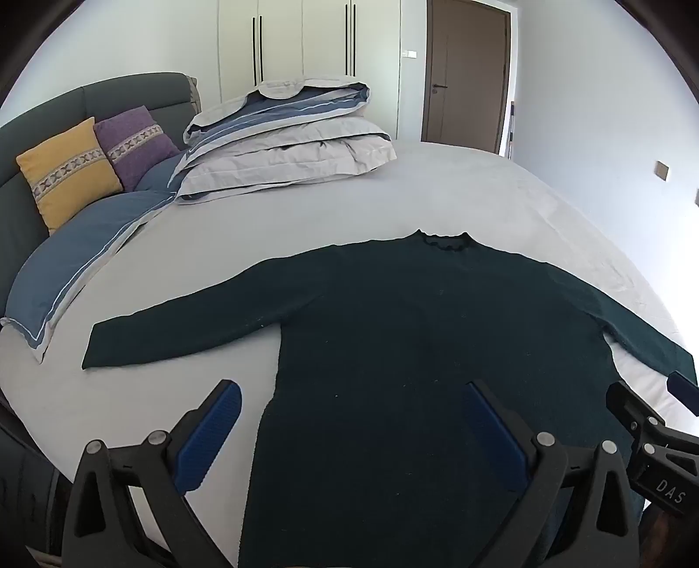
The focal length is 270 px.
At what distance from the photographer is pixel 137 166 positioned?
747mm

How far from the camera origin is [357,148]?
666mm

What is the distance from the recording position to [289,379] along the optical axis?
0.827ft

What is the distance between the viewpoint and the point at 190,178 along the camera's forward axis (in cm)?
63.9

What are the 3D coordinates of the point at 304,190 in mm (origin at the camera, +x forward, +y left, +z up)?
(662, 120, 295)

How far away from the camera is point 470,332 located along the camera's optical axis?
29.6 centimetres

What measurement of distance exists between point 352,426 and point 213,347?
0.19m

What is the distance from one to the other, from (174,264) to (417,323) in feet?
1.46

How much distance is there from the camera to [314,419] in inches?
8.64

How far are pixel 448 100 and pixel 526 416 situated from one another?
289.5 centimetres

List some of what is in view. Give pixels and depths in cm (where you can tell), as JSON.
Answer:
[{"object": "white bed", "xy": [306, 227], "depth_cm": 50.6}, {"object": "dark headboard", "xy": [88, 96]}, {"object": "purple cushion", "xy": [136, 144]}, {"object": "yellow cushion", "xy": [70, 171]}, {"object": "door", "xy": [468, 70]}, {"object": "dark green long-sleeved sweater", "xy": [415, 332], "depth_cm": 29.8}]

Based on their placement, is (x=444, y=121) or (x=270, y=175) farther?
(x=444, y=121)

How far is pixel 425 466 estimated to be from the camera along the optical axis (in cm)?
18.7

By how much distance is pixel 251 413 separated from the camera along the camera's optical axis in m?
0.23

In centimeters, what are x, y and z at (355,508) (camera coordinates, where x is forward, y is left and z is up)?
(16.1, -0.4, -15.8)

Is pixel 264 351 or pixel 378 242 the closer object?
pixel 264 351

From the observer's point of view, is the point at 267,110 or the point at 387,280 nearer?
the point at 387,280

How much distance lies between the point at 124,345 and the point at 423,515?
0.40m
